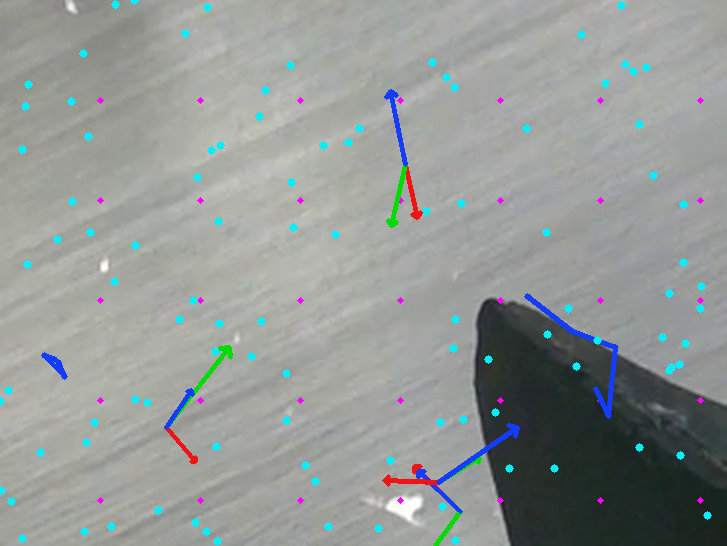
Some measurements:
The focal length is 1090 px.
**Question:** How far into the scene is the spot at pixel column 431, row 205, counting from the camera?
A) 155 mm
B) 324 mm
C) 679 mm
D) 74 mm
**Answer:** B

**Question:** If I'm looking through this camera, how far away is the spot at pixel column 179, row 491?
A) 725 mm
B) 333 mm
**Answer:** B

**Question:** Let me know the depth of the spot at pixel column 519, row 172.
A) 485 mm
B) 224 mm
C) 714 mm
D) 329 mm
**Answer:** D

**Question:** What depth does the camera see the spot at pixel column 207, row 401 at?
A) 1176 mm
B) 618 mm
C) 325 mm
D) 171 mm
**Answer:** C

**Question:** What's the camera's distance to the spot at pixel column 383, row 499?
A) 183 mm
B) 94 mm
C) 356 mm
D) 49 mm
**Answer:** C

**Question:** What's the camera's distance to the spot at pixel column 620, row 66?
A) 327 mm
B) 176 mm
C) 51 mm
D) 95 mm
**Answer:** A

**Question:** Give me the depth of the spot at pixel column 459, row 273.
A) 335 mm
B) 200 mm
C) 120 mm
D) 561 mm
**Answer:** A

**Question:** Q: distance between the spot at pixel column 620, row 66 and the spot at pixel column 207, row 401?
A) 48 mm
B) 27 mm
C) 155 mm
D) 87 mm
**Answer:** C

